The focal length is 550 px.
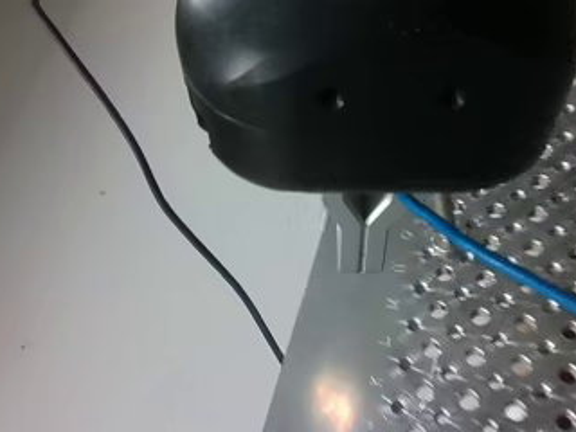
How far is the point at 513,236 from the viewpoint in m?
0.274

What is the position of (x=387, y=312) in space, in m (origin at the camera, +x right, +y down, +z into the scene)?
(0.051, 0.049, 0.275)

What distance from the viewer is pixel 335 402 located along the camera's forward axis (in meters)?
0.259

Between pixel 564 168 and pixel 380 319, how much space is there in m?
0.128

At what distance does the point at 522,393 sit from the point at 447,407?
34mm

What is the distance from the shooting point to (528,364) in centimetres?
24.1

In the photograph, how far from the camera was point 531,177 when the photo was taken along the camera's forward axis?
288 millimetres

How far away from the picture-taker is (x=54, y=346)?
1.078 m

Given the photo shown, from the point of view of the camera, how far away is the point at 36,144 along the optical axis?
1.400m

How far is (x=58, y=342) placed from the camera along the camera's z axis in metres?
1.079

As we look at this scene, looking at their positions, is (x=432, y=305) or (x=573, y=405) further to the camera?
(x=432, y=305)

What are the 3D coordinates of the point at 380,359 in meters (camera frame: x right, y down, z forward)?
(0.045, 0.070, 0.263)

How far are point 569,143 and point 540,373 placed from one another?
0.424 ft

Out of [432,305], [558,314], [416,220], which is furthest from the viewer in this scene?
[416,220]

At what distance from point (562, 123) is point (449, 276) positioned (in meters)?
0.110

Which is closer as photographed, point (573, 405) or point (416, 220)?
point (573, 405)

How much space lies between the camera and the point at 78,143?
135.6 centimetres

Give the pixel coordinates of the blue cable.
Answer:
(544,288)
